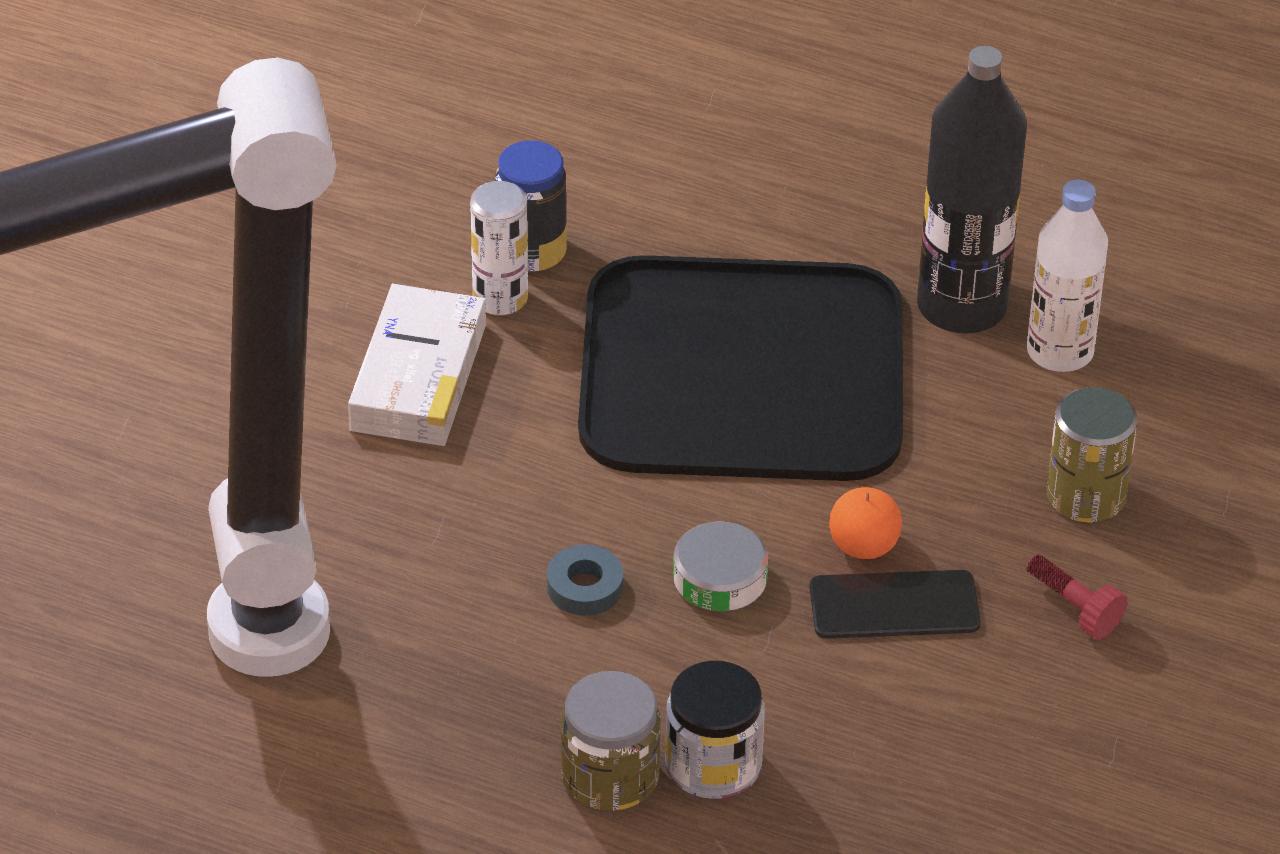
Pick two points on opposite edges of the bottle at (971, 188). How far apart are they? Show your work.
Real span ≈ 8.7 cm
Edge pixels: (926, 185), (1019, 193)
Span in pixels = √((1019 - 926)² + (193 - 185)²) = 93 px
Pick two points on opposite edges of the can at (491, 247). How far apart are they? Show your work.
Real span ≈ 5.2 cm
Edge pixels: (472, 248), (527, 247)
Span in pixels = √((527 - 472)² + (248 - 247)²) = 55 px
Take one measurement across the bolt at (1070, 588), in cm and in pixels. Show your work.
Real span ≈ 9.9 cm
Edge pixels: (1030, 559), (1118, 623)
Span in pixels = √((1118 - 1030)² + (623 - 559)²) = 109 px
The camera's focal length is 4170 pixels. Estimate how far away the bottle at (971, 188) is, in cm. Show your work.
Depth = focal length · real span / span in pixels = 4170 · 8.7 / 93 = 390.1 cm
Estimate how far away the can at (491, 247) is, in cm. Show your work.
Depth = focal length · real span / span in pixels = 4170 · 5.2 / 55 = 394.3 cm
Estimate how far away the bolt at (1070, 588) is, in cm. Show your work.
Depth = focal length · real span / span in pixels = 4170 · 9.9 / 109 = 378.7 cm
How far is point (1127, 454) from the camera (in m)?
3.774
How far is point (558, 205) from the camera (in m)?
3.995
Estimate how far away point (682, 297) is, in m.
4.021
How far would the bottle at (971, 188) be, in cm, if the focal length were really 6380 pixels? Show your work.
Depth = focal length · real span / span in pixels = 6380 · 8.7 / 93 = 596.8 cm
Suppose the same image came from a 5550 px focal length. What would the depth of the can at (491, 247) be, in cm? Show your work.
Depth = focal length · real span / span in pixels = 5550 · 5.2 / 55 = 524.7 cm
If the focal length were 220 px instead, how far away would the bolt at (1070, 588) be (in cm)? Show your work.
Depth = focal length · real span / span in pixels = 220 · 9.9 / 109 = 20.0 cm
